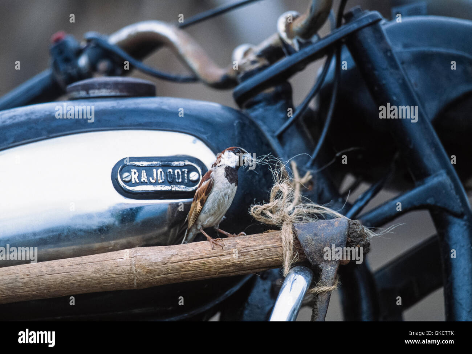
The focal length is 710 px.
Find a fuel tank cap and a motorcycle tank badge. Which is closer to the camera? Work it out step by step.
Fuel tank cap: pixel (110, 87), depth: about 83.1 cm
Motorcycle tank badge: pixel (157, 177), depth: about 73.5 cm
Compare the depths: 73.5 < 83.1
Closer: motorcycle tank badge
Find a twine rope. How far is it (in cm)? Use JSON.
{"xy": [291, 214], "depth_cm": 70.6}
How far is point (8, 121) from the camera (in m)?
0.755
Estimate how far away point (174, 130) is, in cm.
77.0
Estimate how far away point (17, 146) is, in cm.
73.7
